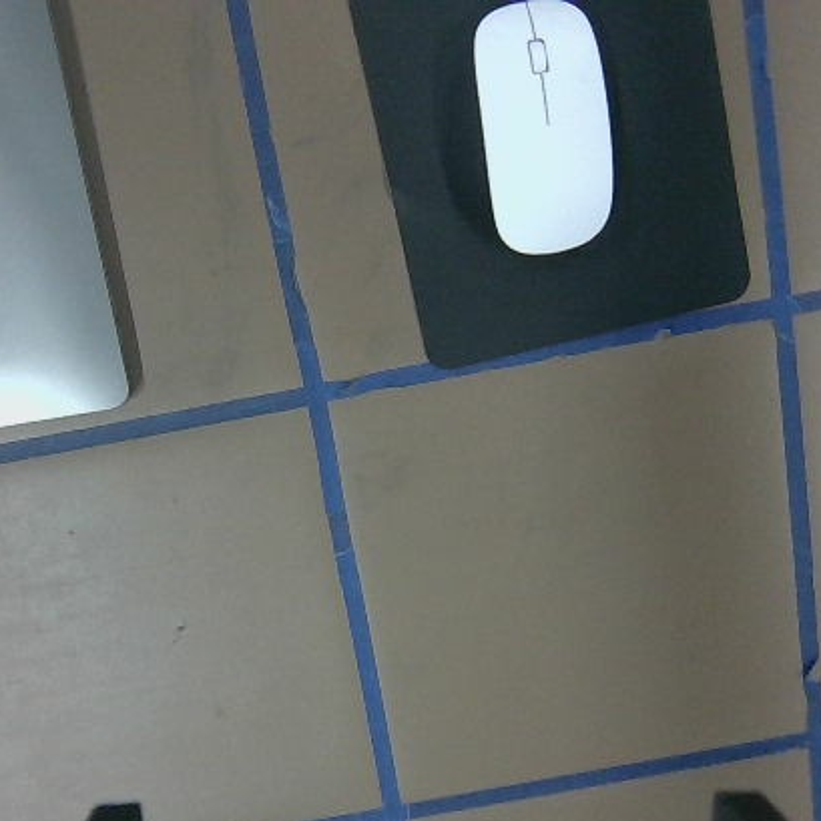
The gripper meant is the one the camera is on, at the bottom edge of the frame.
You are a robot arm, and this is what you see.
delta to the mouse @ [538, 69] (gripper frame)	right 2.8 inches, then up 8.4 inches, then forward 11.2 inches
